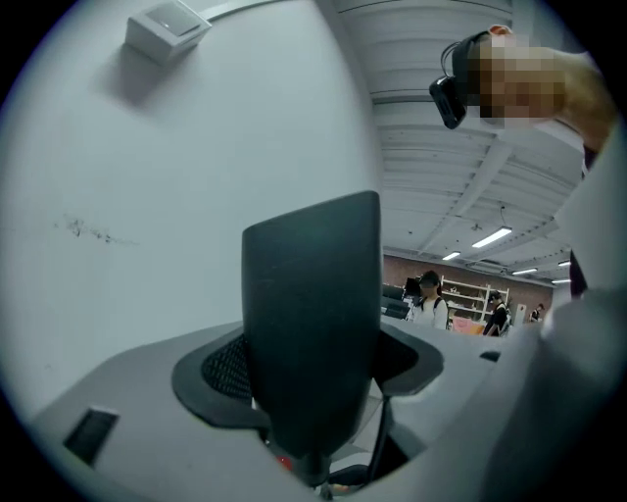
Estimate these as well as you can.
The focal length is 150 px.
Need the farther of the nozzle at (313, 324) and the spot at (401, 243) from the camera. the spot at (401, 243)
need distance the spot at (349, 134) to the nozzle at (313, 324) roughly 0.80 meters
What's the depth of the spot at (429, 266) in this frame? roughly 5.57 meters
